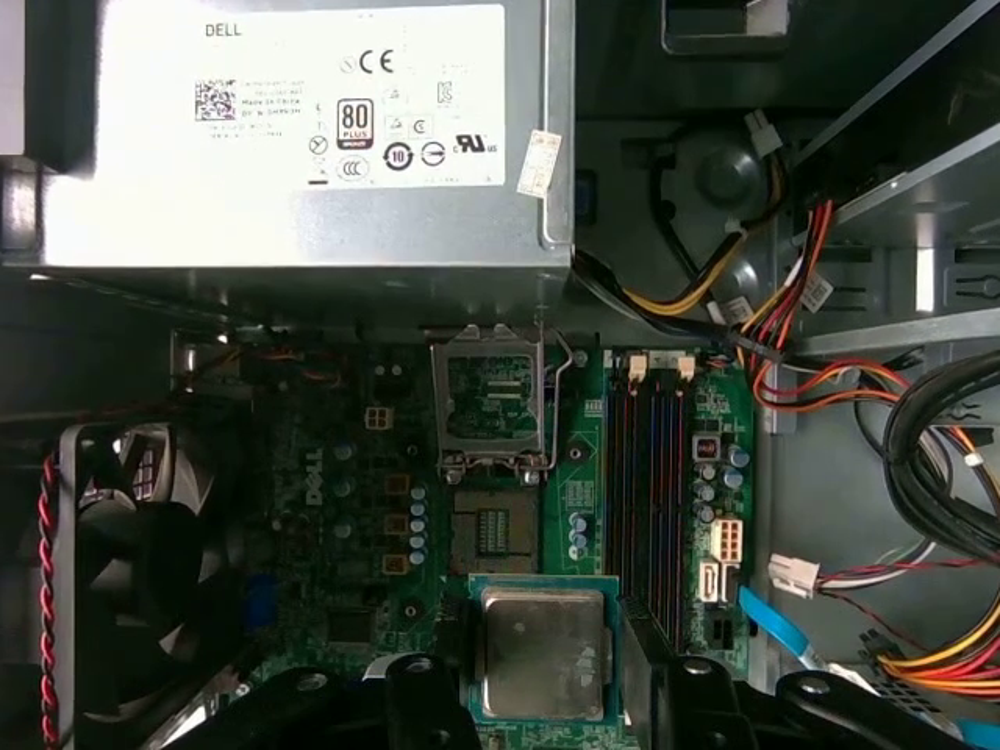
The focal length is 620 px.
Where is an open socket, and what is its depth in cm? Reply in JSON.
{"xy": [494, 533], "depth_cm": 28.3}
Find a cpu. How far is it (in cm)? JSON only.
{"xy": [542, 644], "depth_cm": 14.9}
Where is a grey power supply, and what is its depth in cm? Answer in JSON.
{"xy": [299, 125], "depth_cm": 14.5}
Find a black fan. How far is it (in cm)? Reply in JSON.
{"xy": [125, 549], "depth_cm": 17.7}
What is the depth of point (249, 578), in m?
0.279
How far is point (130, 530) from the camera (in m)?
0.180
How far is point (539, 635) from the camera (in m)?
0.149
